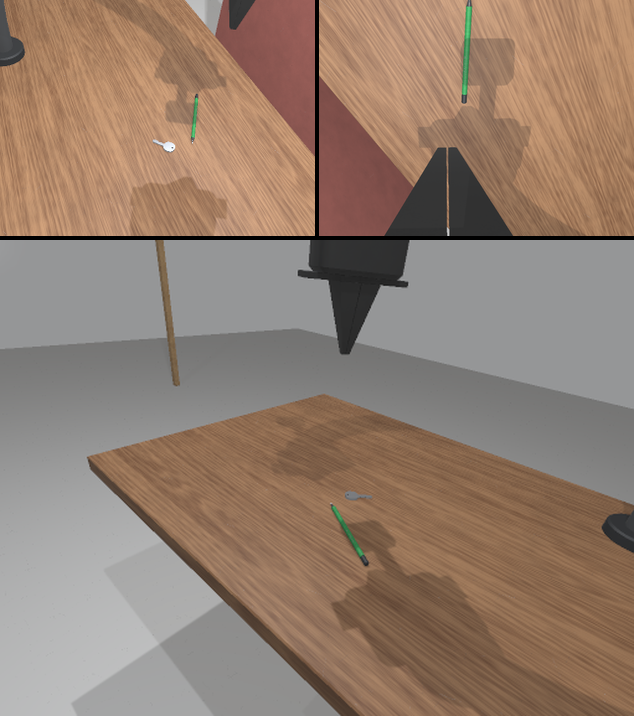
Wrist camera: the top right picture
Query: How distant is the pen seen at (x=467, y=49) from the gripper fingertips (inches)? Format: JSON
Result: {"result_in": 9.4}
